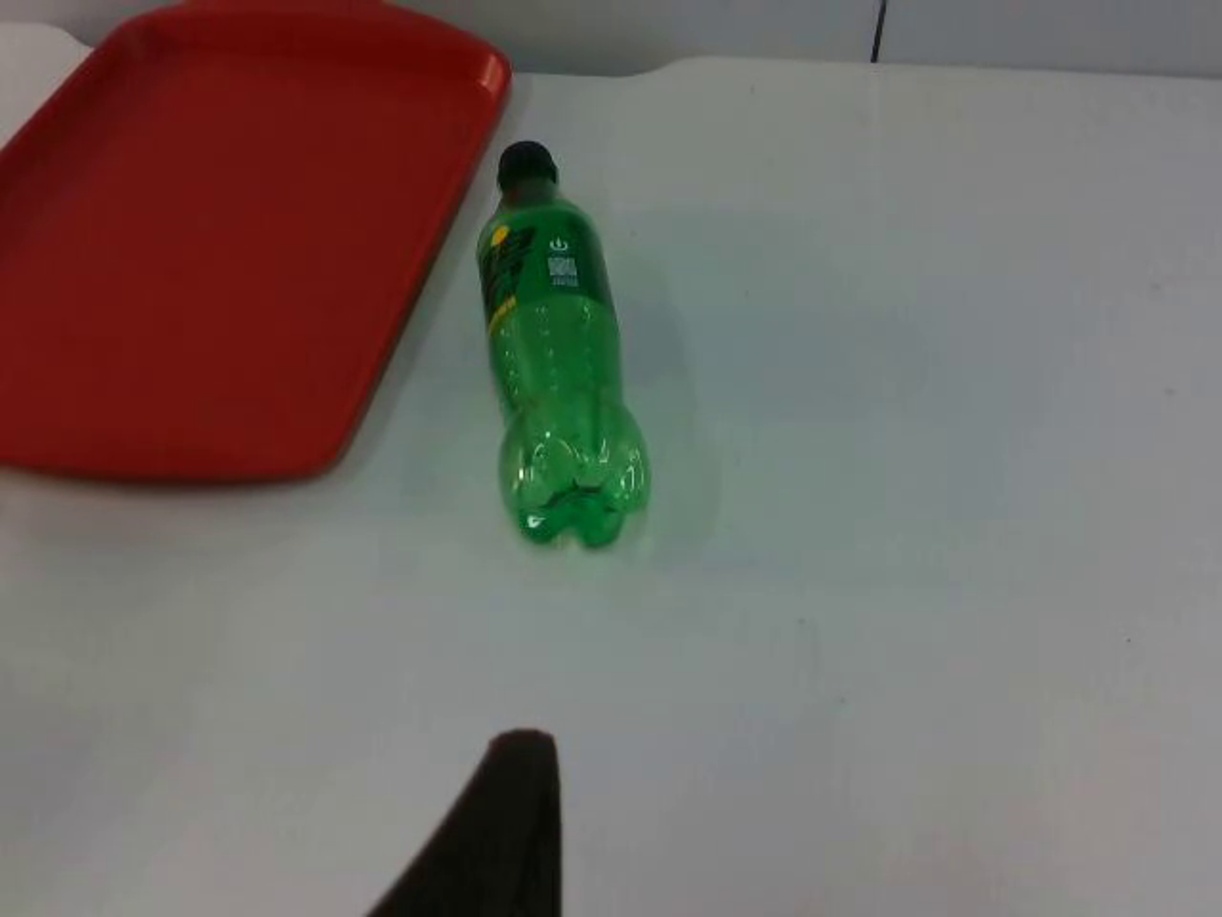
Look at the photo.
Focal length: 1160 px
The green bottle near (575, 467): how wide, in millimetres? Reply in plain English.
The green bottle near (575, 467) has a width of 57 millimetres.
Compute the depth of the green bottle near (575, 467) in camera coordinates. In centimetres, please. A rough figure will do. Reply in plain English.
The z-distance from the camera to the green bottle near (575, 467) is 46 centimetres.
